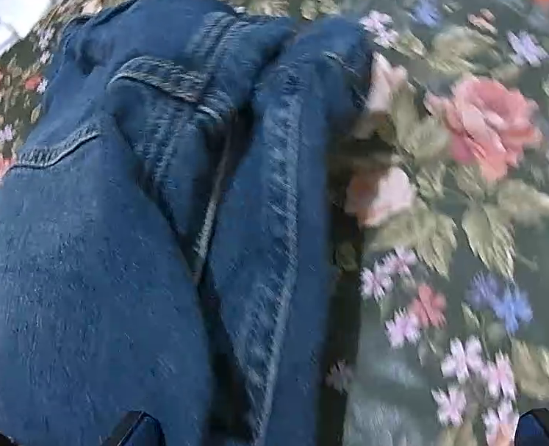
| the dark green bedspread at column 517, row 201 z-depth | 0.176m |
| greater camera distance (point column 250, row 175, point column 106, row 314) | Point column 250, row 175 |
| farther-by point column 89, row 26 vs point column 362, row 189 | 0.061m |
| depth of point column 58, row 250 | 0.161m |
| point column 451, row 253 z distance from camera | 0.172m |
